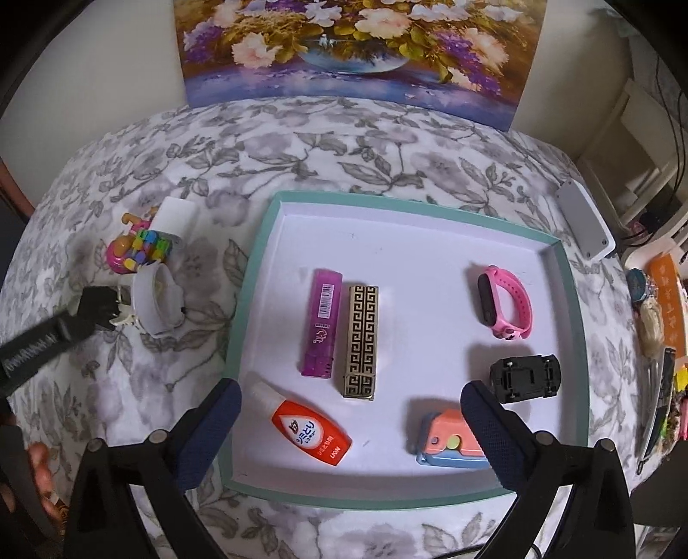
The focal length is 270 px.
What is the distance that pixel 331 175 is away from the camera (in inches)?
10.03

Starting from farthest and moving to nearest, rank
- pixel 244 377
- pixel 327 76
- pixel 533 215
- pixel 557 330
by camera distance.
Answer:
1. pixel 327 76
2. pixel 533 215
3. pixel 557 330
4. pixel 244 377

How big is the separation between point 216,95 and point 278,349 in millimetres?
463

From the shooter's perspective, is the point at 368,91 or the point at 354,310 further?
the point at 368,91

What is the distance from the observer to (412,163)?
26.9cm

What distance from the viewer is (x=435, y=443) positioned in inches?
5.78

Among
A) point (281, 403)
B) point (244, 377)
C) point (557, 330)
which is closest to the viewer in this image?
point (281, 403)

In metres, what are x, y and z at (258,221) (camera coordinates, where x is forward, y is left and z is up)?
(0.230, 0.084, 0.077)

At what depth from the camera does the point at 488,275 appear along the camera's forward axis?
195 mm

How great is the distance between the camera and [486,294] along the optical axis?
195 mm

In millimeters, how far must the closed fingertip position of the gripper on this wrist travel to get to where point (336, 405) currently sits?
57

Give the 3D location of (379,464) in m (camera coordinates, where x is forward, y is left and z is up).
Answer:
(0.159, -0.021, -0.112)

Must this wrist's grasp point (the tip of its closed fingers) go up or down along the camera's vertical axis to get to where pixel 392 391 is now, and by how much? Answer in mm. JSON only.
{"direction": "down", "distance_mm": 26}

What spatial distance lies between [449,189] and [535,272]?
12.9 cm

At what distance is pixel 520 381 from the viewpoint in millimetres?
157

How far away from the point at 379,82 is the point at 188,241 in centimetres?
35.8

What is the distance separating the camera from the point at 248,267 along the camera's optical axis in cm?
17.9

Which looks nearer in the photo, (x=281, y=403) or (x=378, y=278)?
(x=281, y=403)

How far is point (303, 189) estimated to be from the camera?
9.42 inches

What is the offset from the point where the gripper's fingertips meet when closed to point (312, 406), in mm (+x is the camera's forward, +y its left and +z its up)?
(43, 26, -36)

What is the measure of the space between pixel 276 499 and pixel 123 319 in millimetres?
183

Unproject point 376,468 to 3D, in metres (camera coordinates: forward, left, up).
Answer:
(0.158, -0.020, -0.115)

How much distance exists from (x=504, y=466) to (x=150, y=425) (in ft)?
0.789

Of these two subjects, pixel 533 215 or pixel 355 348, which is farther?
pixel 533 215

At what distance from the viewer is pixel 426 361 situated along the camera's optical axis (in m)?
0.187

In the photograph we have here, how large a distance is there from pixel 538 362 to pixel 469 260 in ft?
0.360

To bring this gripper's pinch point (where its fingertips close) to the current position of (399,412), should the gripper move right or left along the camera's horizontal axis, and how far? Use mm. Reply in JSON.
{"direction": "right", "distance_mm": 35}
